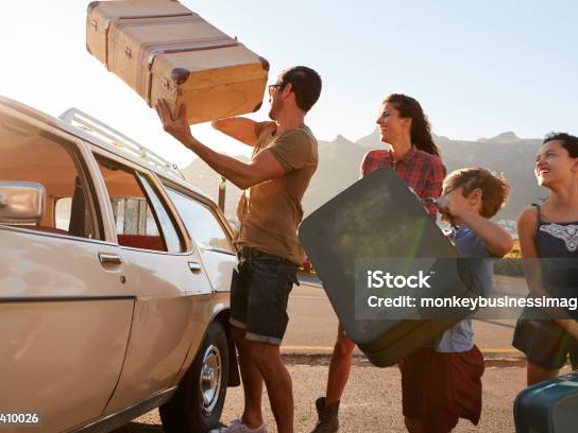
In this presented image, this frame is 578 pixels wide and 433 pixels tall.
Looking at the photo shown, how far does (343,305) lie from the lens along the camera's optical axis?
5.58 ft

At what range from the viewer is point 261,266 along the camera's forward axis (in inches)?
124

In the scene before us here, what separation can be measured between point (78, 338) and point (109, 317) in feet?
0.71

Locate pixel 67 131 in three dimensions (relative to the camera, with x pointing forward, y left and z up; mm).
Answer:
(2618, 917, 354)

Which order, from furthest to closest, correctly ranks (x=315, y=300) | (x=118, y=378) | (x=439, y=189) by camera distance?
1. (x=315, y=300)
2. (x=439, y=189)
3. (x=118, y=378)

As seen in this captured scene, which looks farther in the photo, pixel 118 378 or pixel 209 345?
pixel 209 345

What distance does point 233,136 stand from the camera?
3.69 meters

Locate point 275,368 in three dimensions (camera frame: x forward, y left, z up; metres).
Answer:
(3.10, 0.07, -0.75)

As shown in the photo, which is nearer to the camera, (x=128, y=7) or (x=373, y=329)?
(x=373, y=329)

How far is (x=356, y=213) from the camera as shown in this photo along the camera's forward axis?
1717mm

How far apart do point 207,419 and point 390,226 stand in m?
2.45

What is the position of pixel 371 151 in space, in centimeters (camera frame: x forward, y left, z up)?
(368, -48, 38)

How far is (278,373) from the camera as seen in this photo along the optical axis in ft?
10.2

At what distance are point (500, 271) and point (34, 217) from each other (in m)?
1.79

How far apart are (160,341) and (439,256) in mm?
1680

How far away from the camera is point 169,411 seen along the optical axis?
3.57 m

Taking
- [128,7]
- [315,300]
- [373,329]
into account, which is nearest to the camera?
[373,329]

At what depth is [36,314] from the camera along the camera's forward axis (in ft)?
6.66

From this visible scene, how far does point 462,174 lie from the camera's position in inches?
90.2

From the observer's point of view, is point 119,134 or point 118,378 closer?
point 118,378

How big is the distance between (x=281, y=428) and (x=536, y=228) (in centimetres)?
155

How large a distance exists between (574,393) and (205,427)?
2.52 metres

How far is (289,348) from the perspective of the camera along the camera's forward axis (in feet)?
23.2
